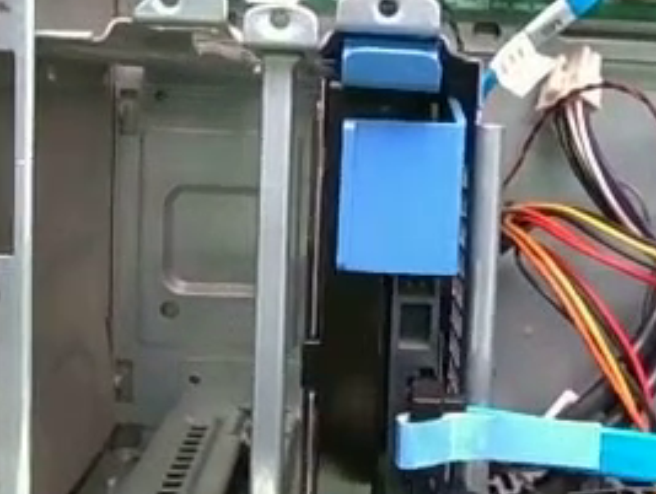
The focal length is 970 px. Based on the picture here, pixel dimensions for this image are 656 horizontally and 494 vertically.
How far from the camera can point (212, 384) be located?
1.076ft

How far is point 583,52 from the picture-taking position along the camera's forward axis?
0.297 metres

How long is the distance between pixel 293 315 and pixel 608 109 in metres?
0.175

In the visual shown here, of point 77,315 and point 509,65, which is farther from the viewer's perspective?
point 77,315

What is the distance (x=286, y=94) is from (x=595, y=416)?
13.9cm

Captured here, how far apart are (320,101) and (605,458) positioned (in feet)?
0.254

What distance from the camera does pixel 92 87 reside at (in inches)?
11.41

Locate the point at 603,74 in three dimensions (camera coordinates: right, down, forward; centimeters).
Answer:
(8.9, -5.6, 30.7)

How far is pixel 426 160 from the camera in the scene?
16.3cm

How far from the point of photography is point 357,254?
0.165 meters

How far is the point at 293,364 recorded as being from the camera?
0.176m

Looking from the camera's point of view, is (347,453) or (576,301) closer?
(347,453)

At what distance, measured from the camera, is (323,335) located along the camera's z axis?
17.2 cm

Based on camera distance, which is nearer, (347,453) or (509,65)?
(347,453)

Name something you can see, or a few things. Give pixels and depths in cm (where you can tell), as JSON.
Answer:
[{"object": "blue data cable", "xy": [563, 450]}, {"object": "disk", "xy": [396, 190], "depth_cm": 16.4}]

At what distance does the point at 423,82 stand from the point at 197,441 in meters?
0.172

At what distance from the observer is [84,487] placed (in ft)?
0.876

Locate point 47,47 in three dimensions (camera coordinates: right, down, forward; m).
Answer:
(-0.048, -0.035, 0.171)
